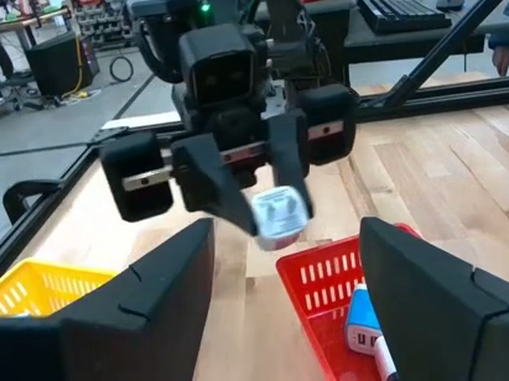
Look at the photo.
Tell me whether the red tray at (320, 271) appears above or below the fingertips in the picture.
The red tray at (320, 271) appears below the fingertips in the picture.

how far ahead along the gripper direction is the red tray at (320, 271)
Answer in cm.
16.4 centimetres ahead.

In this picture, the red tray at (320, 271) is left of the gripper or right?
Right, no doubt.

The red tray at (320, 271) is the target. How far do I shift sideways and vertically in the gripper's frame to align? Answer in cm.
It's 4.0 centimetres right and 12.9 centimetres down in the gripper's frame.

